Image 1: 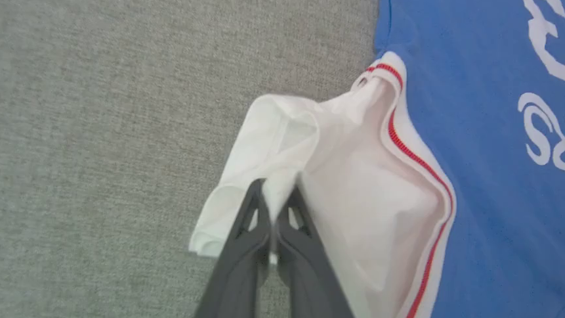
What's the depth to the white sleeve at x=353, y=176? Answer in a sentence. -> The camera's distance to the white sleeve at x=353, y=176 comes out to 13.3 centimetres.
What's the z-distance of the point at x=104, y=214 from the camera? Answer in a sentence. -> Seen from the camera, the point at x=104, y=214 lies at a depth of 11.7 centimetres.
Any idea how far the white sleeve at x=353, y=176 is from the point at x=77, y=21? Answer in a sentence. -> From the white sleeve at x=353, y=176 to the point at x=77, y=21 it is 12.4 centimetres.
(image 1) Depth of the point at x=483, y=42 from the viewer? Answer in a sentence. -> In camera coordinates, the point at x=483, y=42 has a depth of 18.3 centimetres.
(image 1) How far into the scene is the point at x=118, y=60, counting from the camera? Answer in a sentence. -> Along the camera's viewing axis, the point at x=118, y=60 is 12.4 centimetres out.
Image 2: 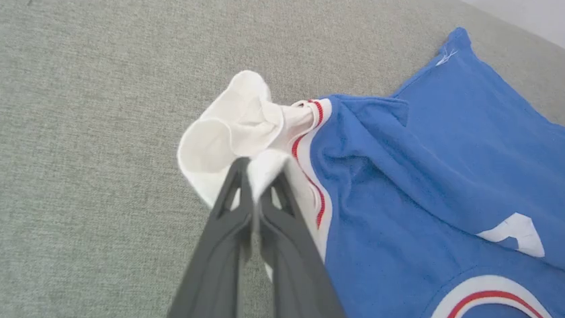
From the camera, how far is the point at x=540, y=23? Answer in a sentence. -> From the lens, the point at x=540, y=23 is about 67.7 centimetres away.
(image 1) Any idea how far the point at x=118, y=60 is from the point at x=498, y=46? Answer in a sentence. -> The estimated distance from the point at x=498, y=46 to the point at x=118, y=60 is 20.4 centimetres.
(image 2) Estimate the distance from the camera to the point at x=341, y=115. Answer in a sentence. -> The range from the camera to the point at x=341, y=115 is 20.7 centimetres.
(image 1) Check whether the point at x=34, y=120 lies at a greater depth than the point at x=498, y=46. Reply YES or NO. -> NO
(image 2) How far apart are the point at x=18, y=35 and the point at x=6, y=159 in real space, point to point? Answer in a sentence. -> The point at x=18, y=35 and the point at x=6, y=159 are 7.6 centimetres apart.
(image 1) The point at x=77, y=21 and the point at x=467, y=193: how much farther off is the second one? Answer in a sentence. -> The point at x=467, y=193 is farther from the camera than the point at x=77, y=21 by 3.6 centimetres.
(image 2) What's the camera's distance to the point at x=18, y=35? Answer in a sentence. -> The depth at the point at x=18, y=35 is 17.4 centimetres.
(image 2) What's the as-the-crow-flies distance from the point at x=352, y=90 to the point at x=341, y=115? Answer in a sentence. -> The 3D distance between the point at x=352, y=90 and the point at x=341, y=115 comes to 5.7 centimetres.
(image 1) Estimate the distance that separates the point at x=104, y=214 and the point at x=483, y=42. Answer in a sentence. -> The real-world distance between the point at x=104, y=214 and the point at x=483, y=42 is approximately 21.1 centimetres.
